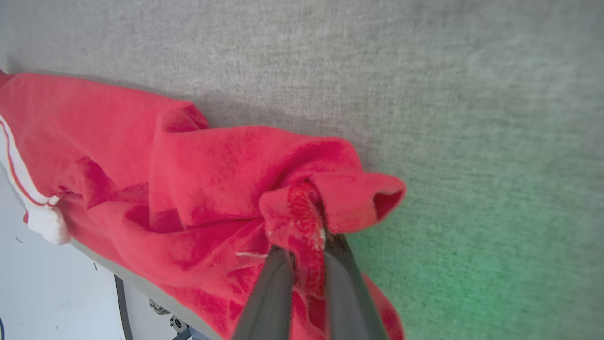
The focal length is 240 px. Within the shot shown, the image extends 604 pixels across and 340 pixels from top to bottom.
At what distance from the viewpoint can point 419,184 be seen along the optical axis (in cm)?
7.6

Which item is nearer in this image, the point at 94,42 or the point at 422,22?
the point at 422,22

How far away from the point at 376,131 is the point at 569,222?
0.06 metres

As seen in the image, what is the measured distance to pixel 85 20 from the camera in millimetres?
146

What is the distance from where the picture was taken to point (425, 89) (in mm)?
70

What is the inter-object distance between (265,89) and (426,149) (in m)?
0.06

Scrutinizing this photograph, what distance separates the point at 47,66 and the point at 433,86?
11.09 inches

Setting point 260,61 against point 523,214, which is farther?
point 260,61

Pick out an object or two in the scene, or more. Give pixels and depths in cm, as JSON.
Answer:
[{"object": "cushion", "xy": [502, 267], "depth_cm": 7.1}]

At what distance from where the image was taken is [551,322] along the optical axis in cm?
6.7

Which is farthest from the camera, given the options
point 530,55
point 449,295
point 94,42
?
point 94,42

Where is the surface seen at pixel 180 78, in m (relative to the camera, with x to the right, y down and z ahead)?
(-0.060, -0.046, 0.118)

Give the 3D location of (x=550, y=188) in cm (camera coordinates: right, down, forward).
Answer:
(6.7, 0.5, 6.1)

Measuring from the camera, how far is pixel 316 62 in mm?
84

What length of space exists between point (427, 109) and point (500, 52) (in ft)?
0.07

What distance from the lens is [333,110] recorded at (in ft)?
0.28

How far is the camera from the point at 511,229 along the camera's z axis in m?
0.07

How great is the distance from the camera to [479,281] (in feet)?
0.25
